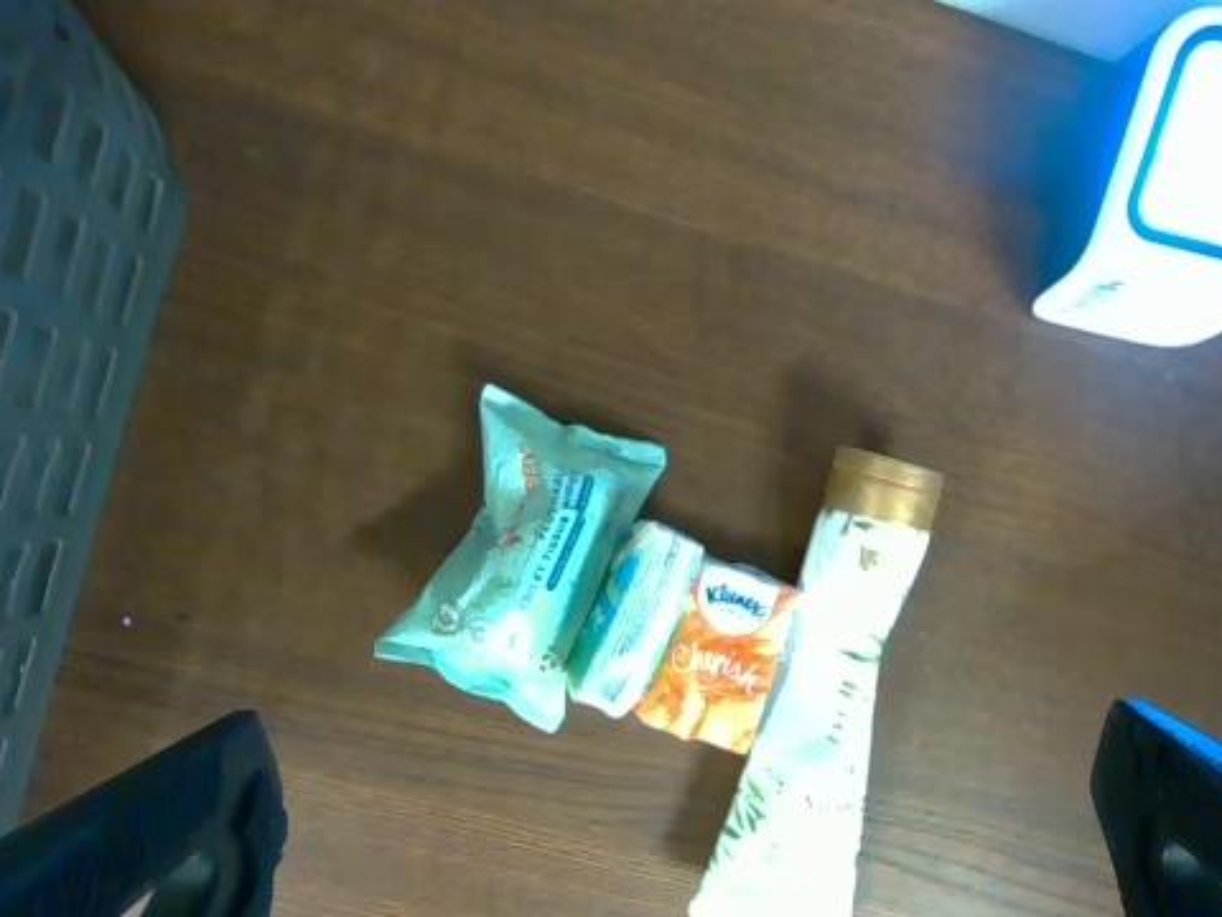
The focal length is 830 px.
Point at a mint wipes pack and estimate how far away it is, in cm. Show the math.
Position in the image: (490, 625)
Edge pixels: (466, 688), (577, 426)
Apparent size = sqrt((577 - 466)^2 + (688 - 426)^2) = 285 px
Actual size: about 11.7 cm
Distance = focal length * actual size / apparent size = 830 * 11.7 / 285 = 34.1 cm
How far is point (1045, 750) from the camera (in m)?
0.395
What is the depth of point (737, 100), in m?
0.395
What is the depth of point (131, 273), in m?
0.316
